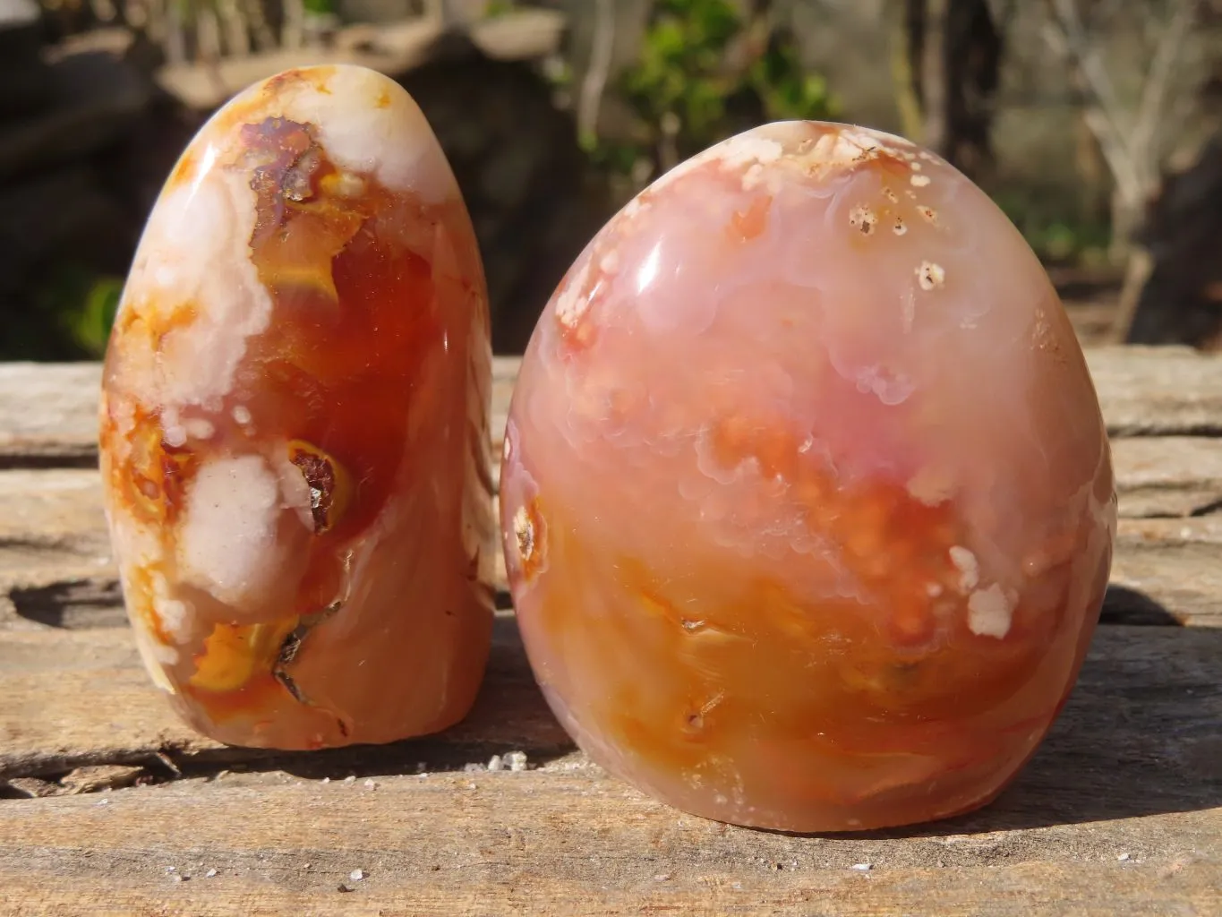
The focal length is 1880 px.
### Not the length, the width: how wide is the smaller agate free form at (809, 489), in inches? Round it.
3 in.

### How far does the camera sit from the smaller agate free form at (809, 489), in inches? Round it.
8 in.

